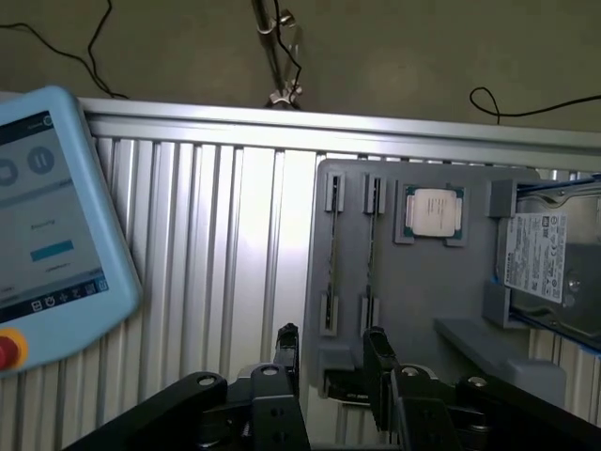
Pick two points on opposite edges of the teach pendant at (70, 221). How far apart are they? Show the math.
Real span ≈ 22.6 cm
Edge pixels: (70, 94), (70, 354)
Span in pixels = 354 − 94 = 260 px
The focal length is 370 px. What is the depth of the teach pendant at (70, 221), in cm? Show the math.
Depth = focal length × real span / span in pixels = 370 × 22.6 / 260 = 32.2 cm
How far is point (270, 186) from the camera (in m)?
0.353
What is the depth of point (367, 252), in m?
0.339
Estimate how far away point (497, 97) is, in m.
1.176
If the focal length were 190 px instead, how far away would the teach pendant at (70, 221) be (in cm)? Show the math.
Depth = focal length × real span / span in pixels = 190 × 22.6 / 260 = 16.5 cm
